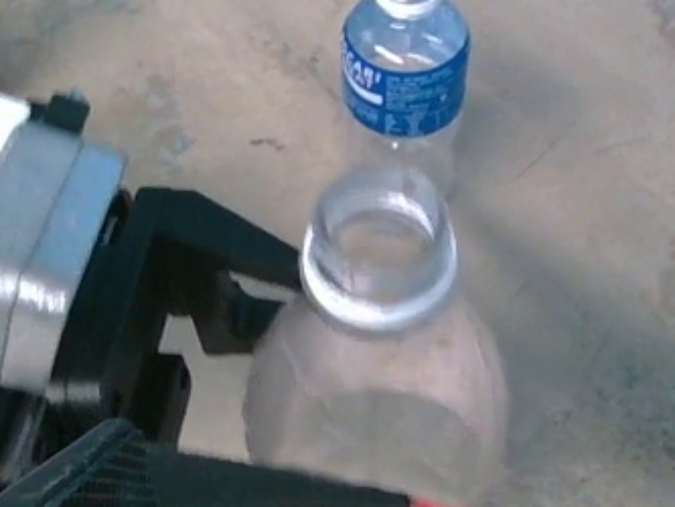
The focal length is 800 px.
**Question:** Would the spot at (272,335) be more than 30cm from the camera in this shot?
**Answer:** no

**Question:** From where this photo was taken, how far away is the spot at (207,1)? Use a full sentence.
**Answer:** Along the camera's viewing axis, the spot at (207,1) is 57.7cm out.

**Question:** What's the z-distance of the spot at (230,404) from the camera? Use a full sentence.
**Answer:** From where the picture was taken, the spot at (230,404) is about 40.7cm away.

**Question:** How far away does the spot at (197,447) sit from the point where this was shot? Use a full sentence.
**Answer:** The z-distance from the camera to the spot at (197,447) is 39.7cm.

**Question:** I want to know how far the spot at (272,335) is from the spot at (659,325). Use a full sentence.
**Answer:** Taking depth into account, the spot at (272,335) and the spot at (659,325) are 27.4cm apart.

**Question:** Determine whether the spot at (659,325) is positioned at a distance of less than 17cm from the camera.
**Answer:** no

